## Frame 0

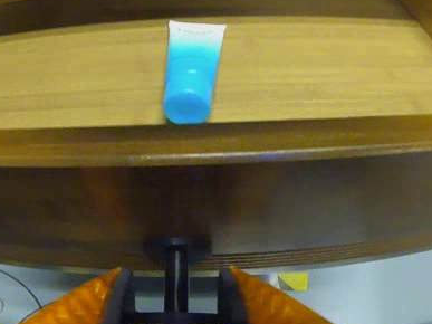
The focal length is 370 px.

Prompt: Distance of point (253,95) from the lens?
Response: 267 millimetres

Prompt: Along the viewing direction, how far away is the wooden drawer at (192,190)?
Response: 113 millimetres

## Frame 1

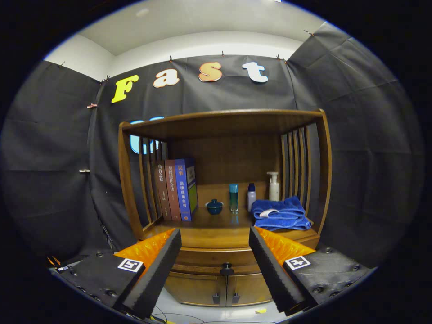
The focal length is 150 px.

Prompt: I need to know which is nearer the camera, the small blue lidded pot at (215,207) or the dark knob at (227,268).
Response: The dark knob

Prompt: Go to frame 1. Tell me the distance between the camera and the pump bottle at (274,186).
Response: 583 millimetres

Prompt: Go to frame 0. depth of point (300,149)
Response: 100 millimetres

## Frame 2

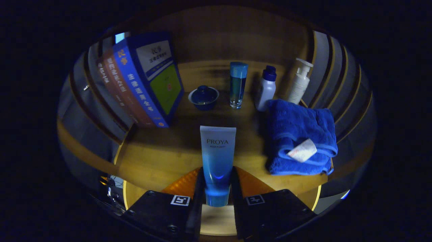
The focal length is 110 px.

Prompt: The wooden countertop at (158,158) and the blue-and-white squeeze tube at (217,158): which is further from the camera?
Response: The wooden countertop

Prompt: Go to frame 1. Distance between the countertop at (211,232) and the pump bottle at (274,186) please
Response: 338 millimetres

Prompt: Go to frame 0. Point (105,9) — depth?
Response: 343 millimetres

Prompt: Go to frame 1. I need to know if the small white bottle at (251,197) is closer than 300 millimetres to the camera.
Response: No

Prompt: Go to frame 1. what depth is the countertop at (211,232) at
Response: 424 millimetres

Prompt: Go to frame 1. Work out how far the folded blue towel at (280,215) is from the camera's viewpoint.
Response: 392 millimetres

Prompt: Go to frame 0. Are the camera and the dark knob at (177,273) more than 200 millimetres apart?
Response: No

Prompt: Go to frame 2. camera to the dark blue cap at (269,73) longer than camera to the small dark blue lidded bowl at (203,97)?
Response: No

